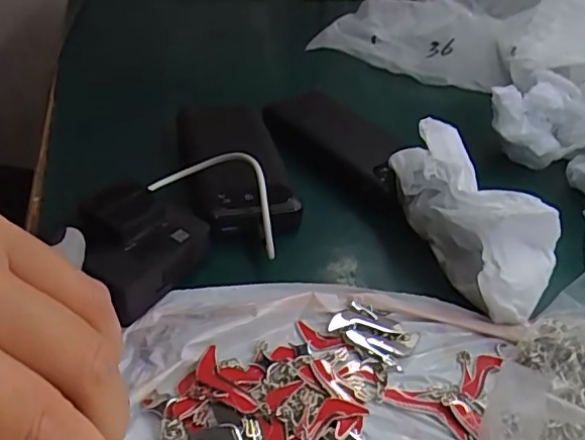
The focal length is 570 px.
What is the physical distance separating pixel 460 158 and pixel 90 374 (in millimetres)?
312

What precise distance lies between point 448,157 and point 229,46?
523mm

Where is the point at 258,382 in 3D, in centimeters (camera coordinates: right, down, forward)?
(-1.8, 8.9, 30.8)

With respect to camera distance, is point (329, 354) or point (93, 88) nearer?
point (329, 354)

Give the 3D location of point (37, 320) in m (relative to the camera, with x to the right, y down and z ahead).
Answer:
(-0.060, 0.024, 0.132)

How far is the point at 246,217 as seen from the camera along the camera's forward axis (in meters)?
0.394

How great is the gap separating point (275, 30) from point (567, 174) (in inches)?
18.91

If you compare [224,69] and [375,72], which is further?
[224,69]

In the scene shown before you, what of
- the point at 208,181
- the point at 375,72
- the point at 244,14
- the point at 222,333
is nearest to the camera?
the point at 222,333

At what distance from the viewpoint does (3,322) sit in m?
0.126

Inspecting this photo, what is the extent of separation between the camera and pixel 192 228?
0.358 m

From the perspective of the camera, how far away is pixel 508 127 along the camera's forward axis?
1.558ft

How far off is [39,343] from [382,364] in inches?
9.11

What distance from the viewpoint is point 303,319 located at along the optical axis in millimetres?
349

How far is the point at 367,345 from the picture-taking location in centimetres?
33.8

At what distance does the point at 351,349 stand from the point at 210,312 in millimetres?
87

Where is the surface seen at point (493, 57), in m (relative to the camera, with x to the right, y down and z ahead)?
(0.225, -0.182, 0.631)

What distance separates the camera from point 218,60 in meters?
0.852

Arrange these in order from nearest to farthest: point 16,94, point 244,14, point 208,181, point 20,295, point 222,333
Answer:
point 20,295 → point 222,333 → point 208,181 → point 244,14 → point 16,94

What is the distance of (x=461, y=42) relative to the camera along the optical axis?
0.636 metres

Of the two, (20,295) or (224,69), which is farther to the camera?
(224,69)

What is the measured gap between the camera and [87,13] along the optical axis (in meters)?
0.711

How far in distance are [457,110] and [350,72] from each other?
132mm
